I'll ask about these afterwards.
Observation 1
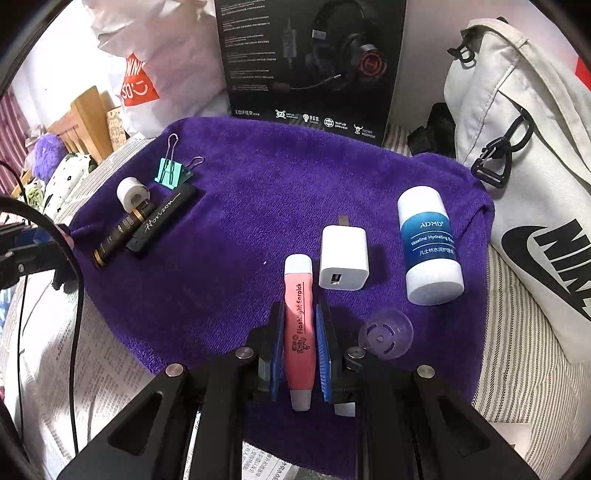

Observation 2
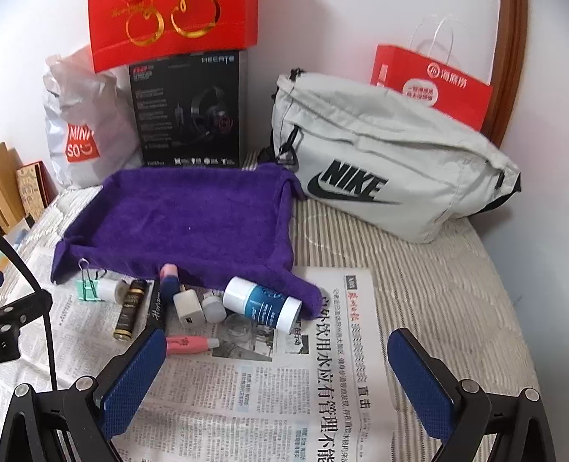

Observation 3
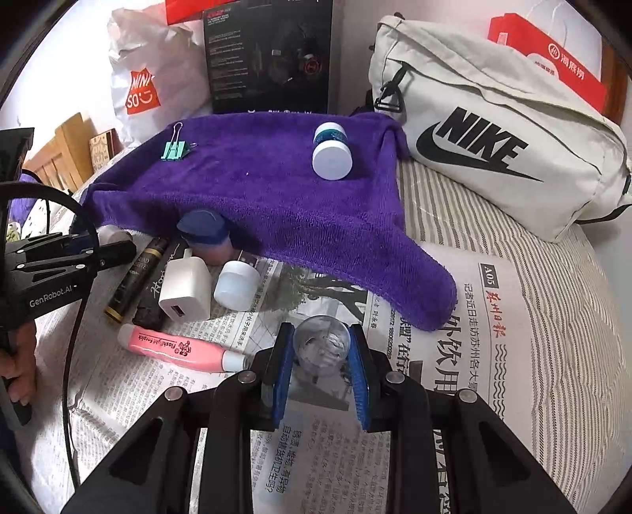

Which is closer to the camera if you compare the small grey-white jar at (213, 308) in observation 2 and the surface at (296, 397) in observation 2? The surface at (296, 397) in observation 2
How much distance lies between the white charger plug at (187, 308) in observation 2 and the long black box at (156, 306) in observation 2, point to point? ~4.4 cm
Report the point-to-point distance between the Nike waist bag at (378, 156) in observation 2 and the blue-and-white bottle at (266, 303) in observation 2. ~24.5 cm
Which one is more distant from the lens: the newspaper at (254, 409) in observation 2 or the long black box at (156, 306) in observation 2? The long black box
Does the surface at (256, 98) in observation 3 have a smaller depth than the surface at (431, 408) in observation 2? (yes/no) No
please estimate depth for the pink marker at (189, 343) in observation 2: ~22.2 cm
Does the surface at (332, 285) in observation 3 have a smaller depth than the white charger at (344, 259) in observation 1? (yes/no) No
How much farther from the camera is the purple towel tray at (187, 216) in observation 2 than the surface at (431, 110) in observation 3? 18.0 cm
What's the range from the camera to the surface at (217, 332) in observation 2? ~24.7 cm
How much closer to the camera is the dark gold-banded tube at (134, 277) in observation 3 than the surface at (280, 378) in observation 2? 7.8 cm
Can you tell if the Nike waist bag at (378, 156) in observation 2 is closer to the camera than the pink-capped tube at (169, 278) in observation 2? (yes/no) No
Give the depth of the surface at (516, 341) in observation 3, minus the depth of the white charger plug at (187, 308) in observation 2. -12.1 cm
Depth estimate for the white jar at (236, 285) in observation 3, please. ~12.4 cm
